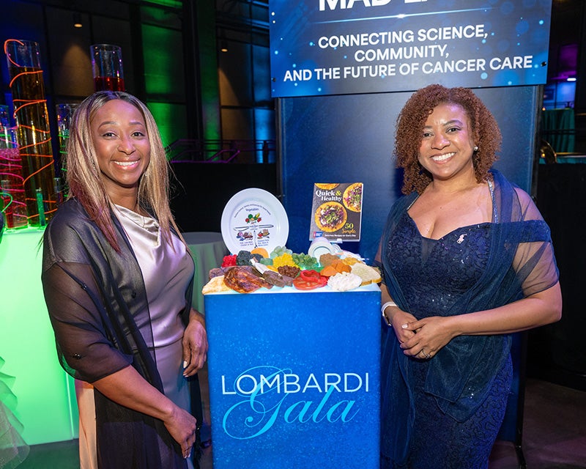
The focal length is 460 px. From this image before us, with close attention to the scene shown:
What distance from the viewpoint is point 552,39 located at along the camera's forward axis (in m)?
12.5

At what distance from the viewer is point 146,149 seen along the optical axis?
4.44 ft

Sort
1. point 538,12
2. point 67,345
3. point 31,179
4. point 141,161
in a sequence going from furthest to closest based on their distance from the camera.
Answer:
point 31,179
point 538,12
point 141,161
point 67,345

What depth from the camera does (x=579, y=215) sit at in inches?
121

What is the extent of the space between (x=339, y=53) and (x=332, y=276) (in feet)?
3.91

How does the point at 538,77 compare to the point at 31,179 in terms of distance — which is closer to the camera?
the point at 538,77

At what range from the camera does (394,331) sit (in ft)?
5.12

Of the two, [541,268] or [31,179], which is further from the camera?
[31,179]

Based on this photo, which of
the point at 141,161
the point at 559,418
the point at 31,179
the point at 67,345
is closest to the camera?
the point at 67,345

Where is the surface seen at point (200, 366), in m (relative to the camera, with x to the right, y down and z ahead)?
(-0.30, 0.43, 1.50)

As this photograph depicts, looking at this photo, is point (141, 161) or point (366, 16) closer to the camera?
point (141, 161)

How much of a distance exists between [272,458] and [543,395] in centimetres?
264

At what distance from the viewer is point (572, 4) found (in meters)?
11.8

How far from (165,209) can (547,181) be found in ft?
9.19

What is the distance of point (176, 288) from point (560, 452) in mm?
2424

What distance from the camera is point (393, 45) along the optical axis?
6.57 feet

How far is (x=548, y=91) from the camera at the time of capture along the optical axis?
44.5 ft

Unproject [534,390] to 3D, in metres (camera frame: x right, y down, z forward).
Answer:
(1.73, 1.12, 3.29)

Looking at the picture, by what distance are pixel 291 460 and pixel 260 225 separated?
30.6 inches

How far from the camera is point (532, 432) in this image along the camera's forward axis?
2.77 metres

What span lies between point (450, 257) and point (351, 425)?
1.96 feet

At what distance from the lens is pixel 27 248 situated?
237 cm

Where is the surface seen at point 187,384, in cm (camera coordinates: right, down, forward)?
(-35, 50, 153)
